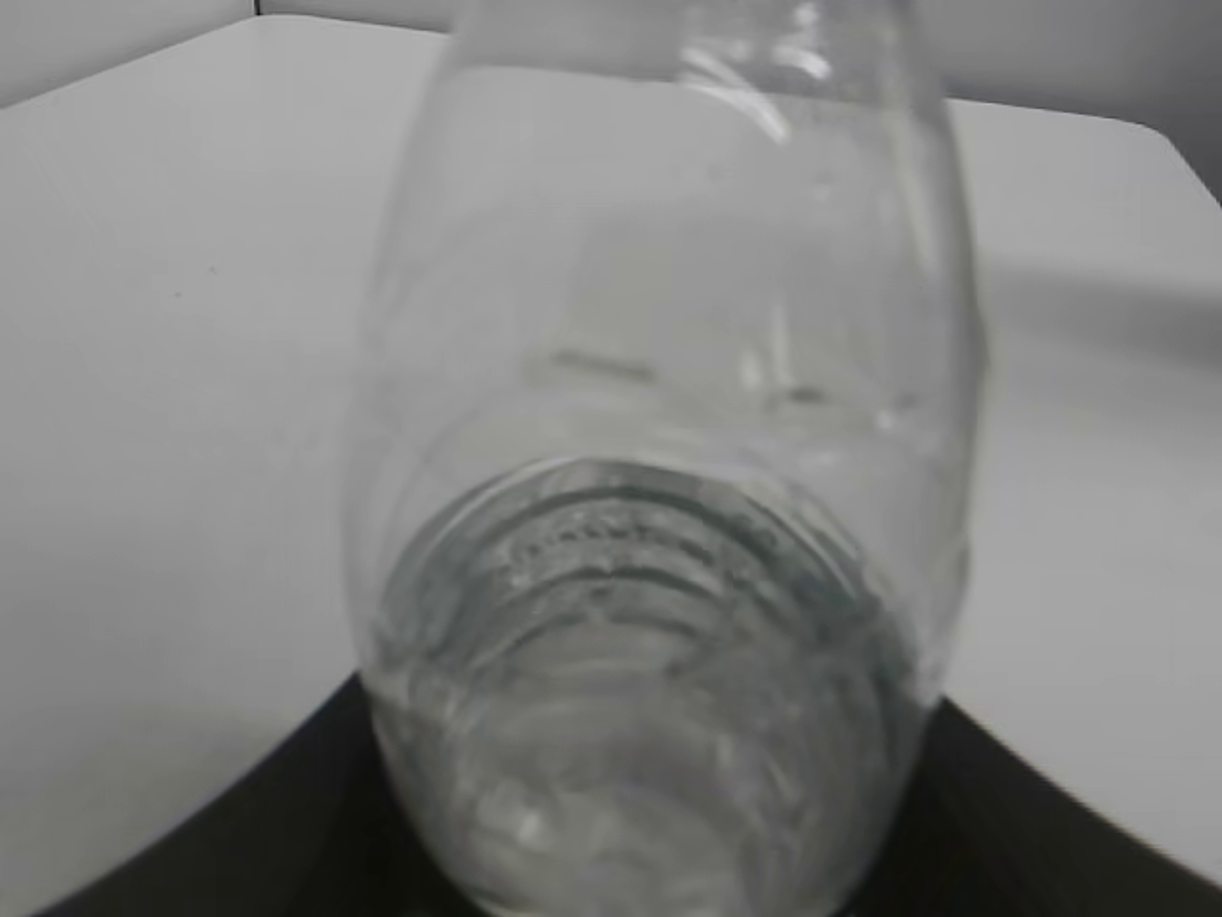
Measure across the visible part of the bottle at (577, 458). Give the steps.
Actual span: about 17.5 cm
Opposite edges: (348, 458), (970, 458)
Span in the image = 970 - 348 = 622 px
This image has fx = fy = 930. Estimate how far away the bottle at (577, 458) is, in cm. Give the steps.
Distance from the camera = focal length * actual span / span in the image = 930 * 17.5 / 622 = 26.2 cm
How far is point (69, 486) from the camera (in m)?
0.229
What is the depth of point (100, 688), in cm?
18.7
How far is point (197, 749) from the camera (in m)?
0.180
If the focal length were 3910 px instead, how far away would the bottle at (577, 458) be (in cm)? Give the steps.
Distance from the camera = focal length * actual span / span in the image = 3910 * 17.5 / 622 = 110.0 cm
